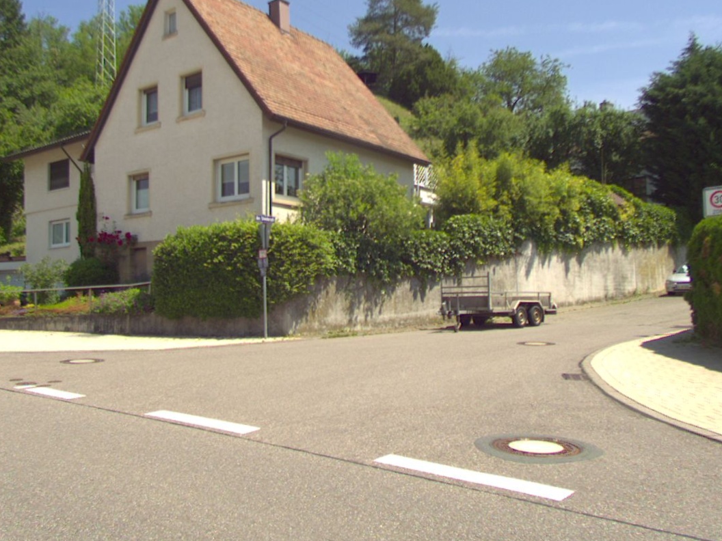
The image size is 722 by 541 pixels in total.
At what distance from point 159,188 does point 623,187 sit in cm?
2636

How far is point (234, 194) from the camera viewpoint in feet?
64.7

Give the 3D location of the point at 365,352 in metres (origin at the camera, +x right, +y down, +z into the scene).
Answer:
(0.06, 1.55, 13.31)

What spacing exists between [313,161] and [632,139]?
2269 cm

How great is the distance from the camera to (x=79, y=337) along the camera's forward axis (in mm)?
16258

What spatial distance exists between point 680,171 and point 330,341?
85.9 ft

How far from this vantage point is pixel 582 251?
26802 millimetres

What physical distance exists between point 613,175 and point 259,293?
2799 cm

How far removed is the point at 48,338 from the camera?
16.0m

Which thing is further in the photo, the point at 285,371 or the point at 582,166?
the point at 582,166

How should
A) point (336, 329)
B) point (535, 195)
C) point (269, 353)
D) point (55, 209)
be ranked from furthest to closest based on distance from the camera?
point (55, 209) → point (535, 195) → point (336, 329) → point (269, 353)

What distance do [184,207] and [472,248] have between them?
9080mm

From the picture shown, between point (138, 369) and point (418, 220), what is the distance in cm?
1038

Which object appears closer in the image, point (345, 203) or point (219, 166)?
point (345, 203)

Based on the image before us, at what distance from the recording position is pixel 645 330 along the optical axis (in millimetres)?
17402

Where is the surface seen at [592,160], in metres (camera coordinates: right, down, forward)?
(12.43, -5.78, 38.18)

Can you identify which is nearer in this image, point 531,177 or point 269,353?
point 269,353

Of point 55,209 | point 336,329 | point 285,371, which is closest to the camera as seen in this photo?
point 285,371

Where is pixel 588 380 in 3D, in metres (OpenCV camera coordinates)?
(3.10, 1.47, 9.70)

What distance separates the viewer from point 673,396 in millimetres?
8174

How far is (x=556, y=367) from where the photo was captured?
11.2 metres

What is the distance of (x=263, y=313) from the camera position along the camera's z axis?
16586 millimetres

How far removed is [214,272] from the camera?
639 inches
